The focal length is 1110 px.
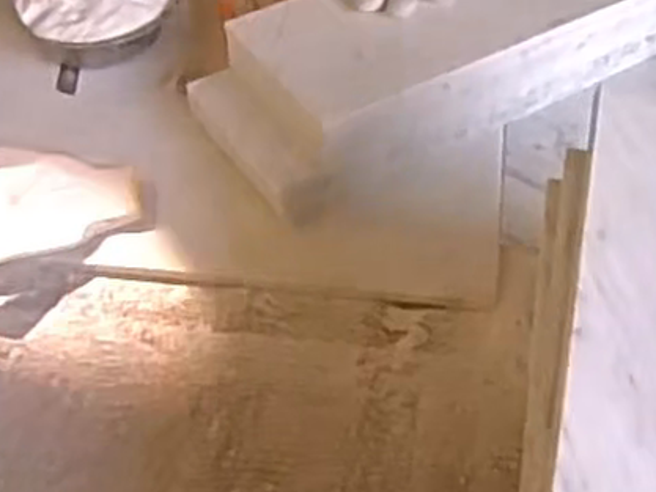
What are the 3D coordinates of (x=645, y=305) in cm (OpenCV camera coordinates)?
(15.2, 2.8, 53.5)

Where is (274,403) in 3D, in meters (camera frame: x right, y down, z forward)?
(-0.036, 0.106, 0.751)

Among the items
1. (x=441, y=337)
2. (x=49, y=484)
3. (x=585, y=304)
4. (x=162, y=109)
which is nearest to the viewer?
(x=585, y=304)

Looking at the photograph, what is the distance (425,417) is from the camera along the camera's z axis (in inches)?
29.13

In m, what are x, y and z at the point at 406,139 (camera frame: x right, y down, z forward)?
(0.061, -0.083, 0.853)

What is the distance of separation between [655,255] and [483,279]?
26.0 cm

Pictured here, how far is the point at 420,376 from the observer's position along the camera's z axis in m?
0.762

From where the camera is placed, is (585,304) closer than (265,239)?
Yes

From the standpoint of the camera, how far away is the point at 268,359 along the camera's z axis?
77.7 centimetres

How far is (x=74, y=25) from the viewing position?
95.0 centimetres

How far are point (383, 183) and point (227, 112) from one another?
0.458ft

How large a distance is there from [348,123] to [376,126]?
0.086ft

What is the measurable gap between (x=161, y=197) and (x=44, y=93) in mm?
178

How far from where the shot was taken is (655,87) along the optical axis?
94.4 centimetres

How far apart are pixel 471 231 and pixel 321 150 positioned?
0.132 metres

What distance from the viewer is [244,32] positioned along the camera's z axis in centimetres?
88.4

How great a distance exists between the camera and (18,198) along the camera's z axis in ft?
2.789

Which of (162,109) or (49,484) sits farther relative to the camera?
(162,109)

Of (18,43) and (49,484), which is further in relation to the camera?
(18,43)

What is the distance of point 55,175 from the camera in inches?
33.96

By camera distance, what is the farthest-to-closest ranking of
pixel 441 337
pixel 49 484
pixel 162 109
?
pixel 162 109 → pixel 441 337 → pixel 49 484

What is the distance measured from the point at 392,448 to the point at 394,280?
14.1 centimetres

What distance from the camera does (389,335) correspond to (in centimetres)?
78.7
